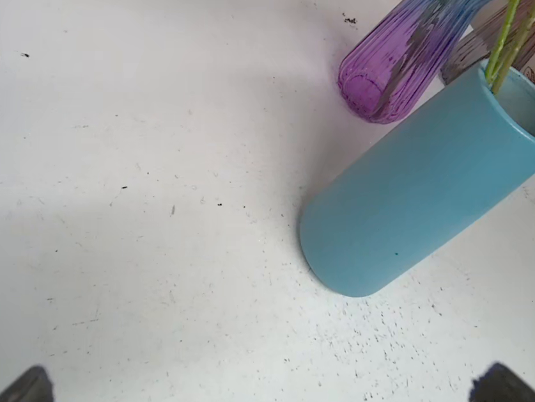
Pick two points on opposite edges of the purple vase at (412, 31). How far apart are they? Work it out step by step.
Real size ≈ 7.9 cm
Edge pixels: (389, 13), (446, 58)
Size in pixels = sqrt((446 - 389)^2 + (58 - 13)^2) = 73 px
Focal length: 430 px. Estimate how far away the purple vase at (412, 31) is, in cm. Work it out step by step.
Depth = focal length * real size / size in pixels = 430 * 7.9 / 73 = 46.5 cm
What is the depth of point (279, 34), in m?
0.580
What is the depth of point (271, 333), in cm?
35.1
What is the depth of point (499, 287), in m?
0.490
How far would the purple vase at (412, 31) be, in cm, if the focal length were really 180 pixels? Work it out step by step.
Depth = focal length * real size / size in pixels = 180 * 7.9 / 73 = 19.5 cm
